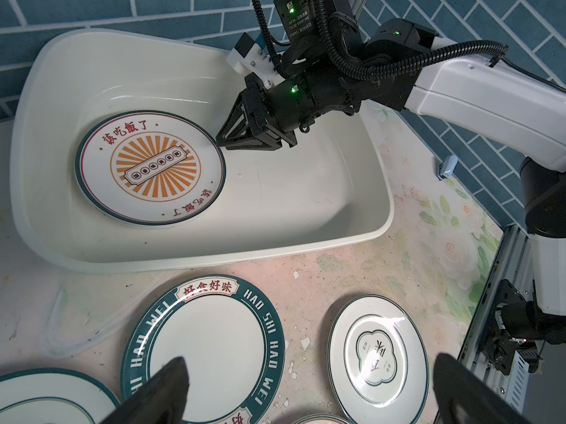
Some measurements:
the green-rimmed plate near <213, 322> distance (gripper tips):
27.2 cm
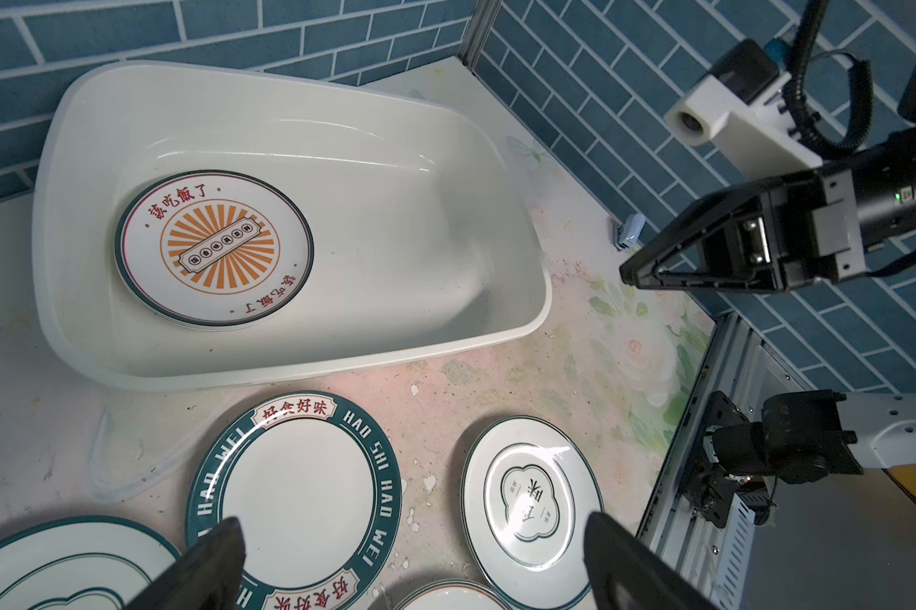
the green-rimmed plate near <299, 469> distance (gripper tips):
26.6 cm
